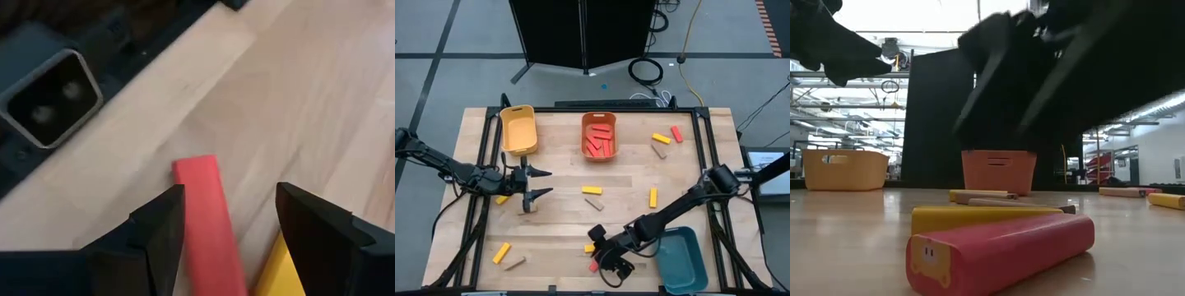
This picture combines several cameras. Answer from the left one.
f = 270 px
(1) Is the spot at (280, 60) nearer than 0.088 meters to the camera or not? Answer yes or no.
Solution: no
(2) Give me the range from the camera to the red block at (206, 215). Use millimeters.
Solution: 123 millimeters
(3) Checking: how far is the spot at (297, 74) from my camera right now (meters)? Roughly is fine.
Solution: 0.18 meters
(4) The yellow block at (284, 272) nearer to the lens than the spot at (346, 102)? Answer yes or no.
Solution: yes
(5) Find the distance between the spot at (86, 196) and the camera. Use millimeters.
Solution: 139 millimeters
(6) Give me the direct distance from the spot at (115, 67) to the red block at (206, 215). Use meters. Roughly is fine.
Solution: 0.11 meters
